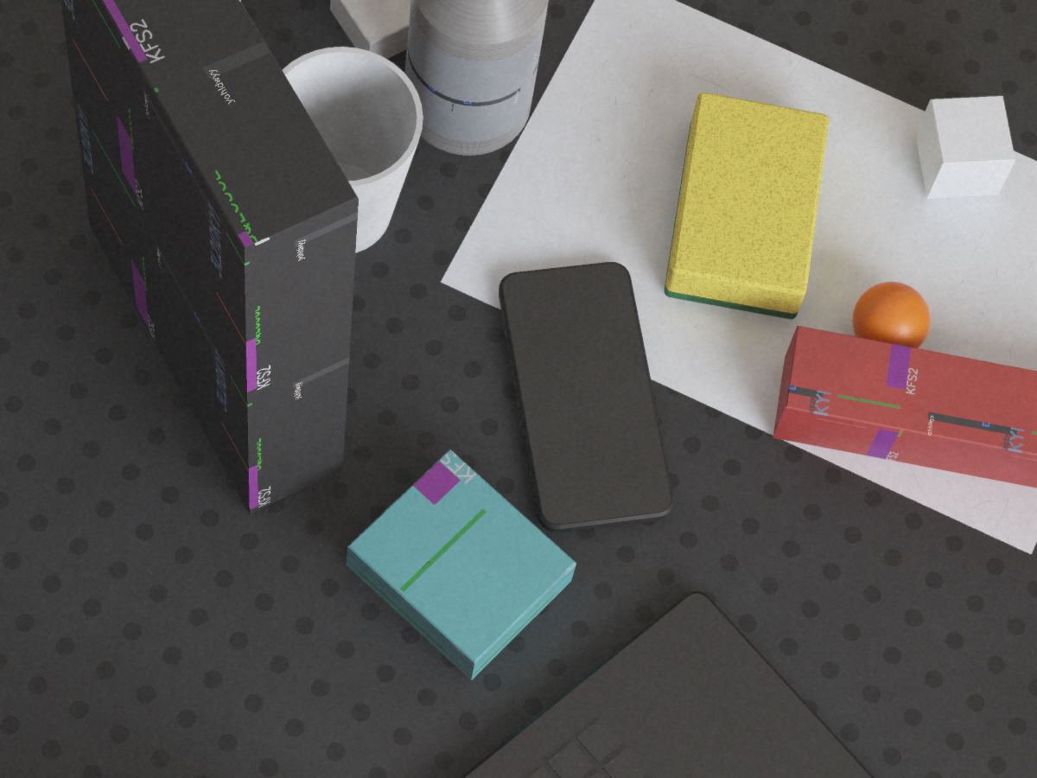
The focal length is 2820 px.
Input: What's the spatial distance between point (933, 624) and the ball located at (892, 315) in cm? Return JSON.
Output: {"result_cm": 16}
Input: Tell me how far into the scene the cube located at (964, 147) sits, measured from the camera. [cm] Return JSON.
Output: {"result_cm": 147}
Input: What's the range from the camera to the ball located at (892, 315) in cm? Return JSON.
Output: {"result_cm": 143}
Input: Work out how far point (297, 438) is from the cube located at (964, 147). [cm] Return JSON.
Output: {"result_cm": 39}
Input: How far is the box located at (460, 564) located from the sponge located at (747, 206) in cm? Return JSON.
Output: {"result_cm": 25}
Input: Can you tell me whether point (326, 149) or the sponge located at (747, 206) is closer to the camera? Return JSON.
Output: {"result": "point (326, 149)"}
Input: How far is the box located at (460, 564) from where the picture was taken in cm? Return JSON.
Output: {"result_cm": 137}
